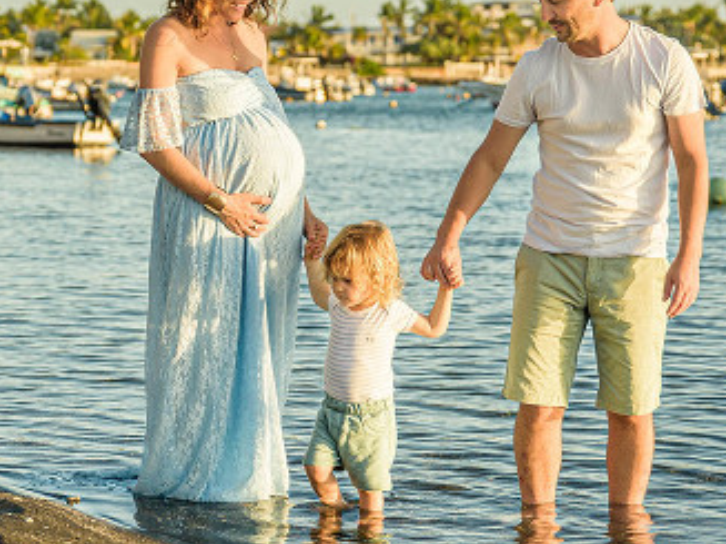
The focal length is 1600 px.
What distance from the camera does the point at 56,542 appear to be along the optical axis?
5501 millimetres

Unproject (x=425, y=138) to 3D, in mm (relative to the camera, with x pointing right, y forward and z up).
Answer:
(2964, 76864, 6385)

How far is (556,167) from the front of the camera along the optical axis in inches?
228

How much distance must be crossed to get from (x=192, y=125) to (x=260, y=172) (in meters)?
0.32

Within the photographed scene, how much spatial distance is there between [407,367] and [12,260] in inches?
361

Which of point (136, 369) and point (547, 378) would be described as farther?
point (136, 369)

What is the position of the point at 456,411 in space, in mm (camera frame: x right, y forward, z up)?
(564, 9876, -851)

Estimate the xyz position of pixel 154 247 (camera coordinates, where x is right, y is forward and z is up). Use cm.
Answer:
(-84, 642, 10)

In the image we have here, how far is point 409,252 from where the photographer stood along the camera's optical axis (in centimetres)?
2310

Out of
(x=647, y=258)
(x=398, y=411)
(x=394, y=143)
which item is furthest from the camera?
(x=394, y=143)

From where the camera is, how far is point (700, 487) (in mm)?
7876

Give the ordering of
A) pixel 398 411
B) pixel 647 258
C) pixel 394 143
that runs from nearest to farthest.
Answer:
1. pixel 647 258
2. pixel 398 411
3. pixel 394 143

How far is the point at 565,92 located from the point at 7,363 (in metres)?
6.64

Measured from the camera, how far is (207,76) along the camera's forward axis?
6.03 meters

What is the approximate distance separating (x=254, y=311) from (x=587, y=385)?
5380 mm

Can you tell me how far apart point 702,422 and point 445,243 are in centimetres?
433

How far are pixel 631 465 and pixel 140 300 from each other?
973 cm

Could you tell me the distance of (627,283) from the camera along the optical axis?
18.8 ft

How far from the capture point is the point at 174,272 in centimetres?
624

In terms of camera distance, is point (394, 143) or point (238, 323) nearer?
point (238, 323)

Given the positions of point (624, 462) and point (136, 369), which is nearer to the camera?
point (624, 462)

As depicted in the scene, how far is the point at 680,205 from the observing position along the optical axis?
5.91 metres

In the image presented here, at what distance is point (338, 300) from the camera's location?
6.27m
